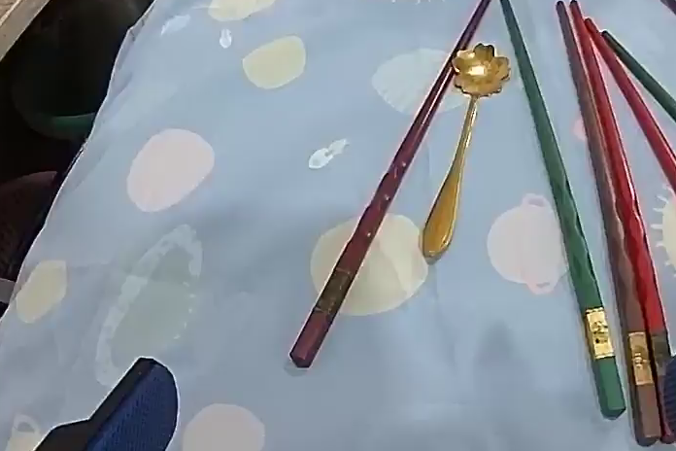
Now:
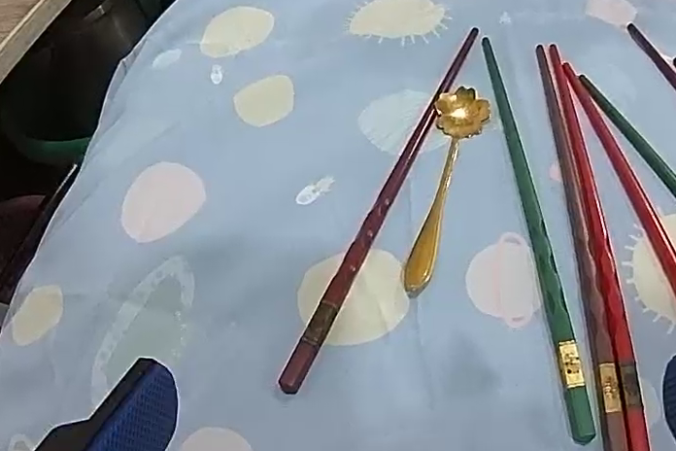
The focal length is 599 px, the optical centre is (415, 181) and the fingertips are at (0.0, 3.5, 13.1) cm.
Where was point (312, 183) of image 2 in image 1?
[325, 146]
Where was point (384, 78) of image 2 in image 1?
[399, 36]
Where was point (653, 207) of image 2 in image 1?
out of view
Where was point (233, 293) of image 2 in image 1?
[243, 261]
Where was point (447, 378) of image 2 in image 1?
[468, 348]
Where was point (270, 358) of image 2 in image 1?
[281, 329]
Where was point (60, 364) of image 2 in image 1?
[65, 342]
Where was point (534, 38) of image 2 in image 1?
out of view
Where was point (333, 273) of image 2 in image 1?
[347, 240]
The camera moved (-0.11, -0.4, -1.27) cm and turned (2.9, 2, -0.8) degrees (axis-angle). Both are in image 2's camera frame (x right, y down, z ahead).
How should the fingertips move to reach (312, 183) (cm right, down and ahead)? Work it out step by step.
Match in image 1: (325, 146)
Lens distortion: small
Corrected for the turn = (325, 146) rotated by (-2.9, -2, 0.8) degrees = (304, 175)
Shift in x = 304 - 312 = -8 px, too small to triangulate
Depth ~ 28.2 cm
Right of the camera = (x - centre x) * depth / focal length = (312 - 415) * 28.2 / 599 = -4.8 cm
Down from the camera = (y - centre y) * depth / focal length = (183 - 181) * 28.2 / 599 = 0.1 cm
From the fingertips = (right, down, depth) - fingertips = (-4.8, 0.1, 28.2) - (0.0, 3.5, 13.1) = (-4.8, -3.4, 15.1) cm
Between the fingers? no
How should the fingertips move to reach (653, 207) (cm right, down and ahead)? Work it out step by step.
Match in image 1: out of view, so can't triangulate
Depth ~ 25.6 cm
Right of the camera ~ 10.8 cm
Down from the camera ~ 1.2 cm
From the fingertips = (right, down, depth) - fingertips = (10.8, 1.2, 25.6) - (0.0, 3.5, 13.1) = (10.8, -2.3, 12.5) cm
Between the fingers? no
